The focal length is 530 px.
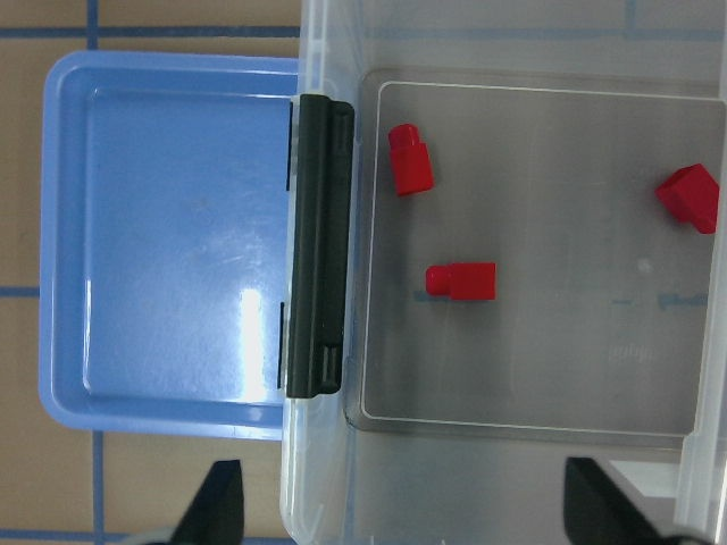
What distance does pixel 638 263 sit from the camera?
1.539ft

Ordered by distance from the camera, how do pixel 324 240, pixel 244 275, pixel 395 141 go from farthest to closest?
pixel 244 275 → pixel 395 141 → pixel 324 240

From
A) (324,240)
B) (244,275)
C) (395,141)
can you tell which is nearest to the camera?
(324,240)

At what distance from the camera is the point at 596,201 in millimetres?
468

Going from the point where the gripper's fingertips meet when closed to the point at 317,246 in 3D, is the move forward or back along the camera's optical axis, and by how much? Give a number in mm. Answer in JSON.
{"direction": "forward", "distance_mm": 147}

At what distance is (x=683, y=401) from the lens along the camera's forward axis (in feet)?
1.56

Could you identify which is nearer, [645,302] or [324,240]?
[324,240]

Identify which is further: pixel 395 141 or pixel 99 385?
pixel 99 385

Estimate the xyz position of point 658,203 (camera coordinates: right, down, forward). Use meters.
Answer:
(0.258, -0.061, 0.466)

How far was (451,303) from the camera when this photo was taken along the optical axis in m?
0.47

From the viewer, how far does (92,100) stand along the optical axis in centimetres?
47.3

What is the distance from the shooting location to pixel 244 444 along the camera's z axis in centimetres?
48.9

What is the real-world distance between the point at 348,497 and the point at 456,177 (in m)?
0.31

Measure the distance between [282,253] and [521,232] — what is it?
21.7cm

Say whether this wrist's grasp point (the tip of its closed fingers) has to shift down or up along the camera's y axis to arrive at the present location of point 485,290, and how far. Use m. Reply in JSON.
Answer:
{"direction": "up", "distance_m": 0.043}

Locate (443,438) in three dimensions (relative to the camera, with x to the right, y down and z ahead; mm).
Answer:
(69, 153, 482)

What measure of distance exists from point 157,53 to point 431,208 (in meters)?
0.27

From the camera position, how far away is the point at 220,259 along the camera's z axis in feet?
1.57

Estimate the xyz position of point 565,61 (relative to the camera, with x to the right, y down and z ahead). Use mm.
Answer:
(173, -185, 463)

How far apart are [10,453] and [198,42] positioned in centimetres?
42.2

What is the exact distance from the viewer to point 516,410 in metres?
0.48

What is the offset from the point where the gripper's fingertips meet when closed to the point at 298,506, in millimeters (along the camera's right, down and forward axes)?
(-54, 83, 155)

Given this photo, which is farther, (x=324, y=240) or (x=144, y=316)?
(x=144, y=316)

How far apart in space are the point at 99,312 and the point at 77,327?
0.02m

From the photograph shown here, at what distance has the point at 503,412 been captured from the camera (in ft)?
1.57

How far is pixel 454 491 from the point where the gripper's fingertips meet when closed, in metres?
0.36

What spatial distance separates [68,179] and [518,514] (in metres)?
0.51
